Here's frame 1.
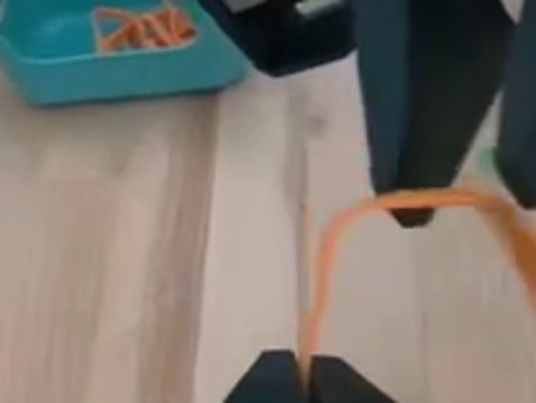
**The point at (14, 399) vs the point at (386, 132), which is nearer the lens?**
The nearer one is the point at (386, 132).

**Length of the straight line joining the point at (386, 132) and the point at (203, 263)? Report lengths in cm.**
About 25.7 centimetres apart.

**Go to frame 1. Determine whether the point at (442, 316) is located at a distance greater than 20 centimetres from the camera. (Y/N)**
Y

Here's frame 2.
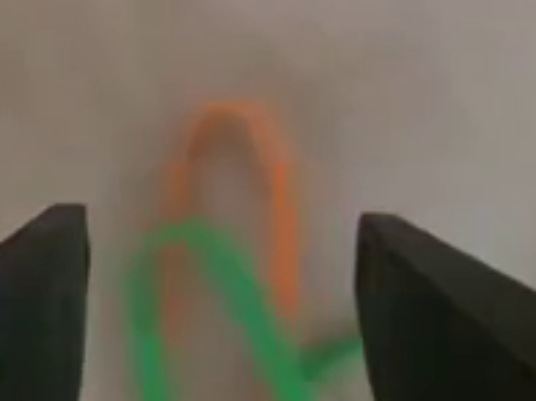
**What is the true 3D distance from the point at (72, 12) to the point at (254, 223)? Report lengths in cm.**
Straight line: 5.0 centimetres.

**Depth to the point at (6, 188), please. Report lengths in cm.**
Somewhere near 15.4 centimetres.

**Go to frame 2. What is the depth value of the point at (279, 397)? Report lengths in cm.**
It's 17.3 centimetres away.

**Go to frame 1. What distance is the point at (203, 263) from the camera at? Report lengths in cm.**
The depth is 38.2 centimetres.

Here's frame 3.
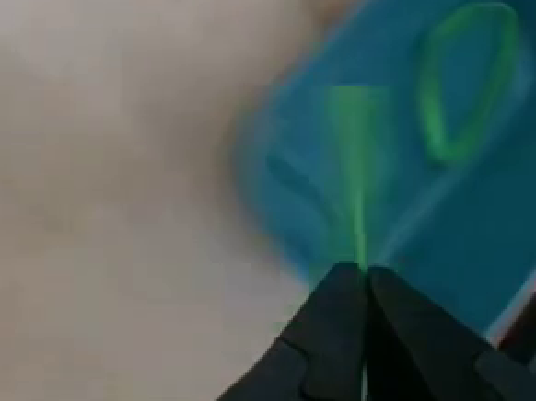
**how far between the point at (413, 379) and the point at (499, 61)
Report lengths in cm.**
It's about 20.4 centimetres.

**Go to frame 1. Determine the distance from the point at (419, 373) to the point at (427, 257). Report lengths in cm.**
My estimate is 5.9 centimetres.

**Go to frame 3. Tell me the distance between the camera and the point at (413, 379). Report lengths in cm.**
Its depth is about 7.3 centimetres.

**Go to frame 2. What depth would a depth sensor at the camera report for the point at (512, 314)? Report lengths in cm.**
Approximately 8.2 centimetres.

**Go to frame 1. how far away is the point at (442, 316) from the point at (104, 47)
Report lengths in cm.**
Close to 26.0 centimetres.

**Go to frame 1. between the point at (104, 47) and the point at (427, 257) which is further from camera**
It would be the point at (104, 47).

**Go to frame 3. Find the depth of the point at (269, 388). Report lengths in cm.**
About 6.3 centimetres.

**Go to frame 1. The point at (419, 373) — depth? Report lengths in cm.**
The camera is 32.9 centimetres from the point at (419, 373).

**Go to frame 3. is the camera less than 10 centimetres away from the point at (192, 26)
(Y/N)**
N

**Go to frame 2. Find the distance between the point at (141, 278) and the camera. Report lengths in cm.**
Estimated at 16.3 centimetres.

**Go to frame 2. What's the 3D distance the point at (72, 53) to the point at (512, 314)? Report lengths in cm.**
They're about 9.3 centimetres apart.

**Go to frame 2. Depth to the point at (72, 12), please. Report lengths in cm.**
Somewhere near 14.8 centimetres.

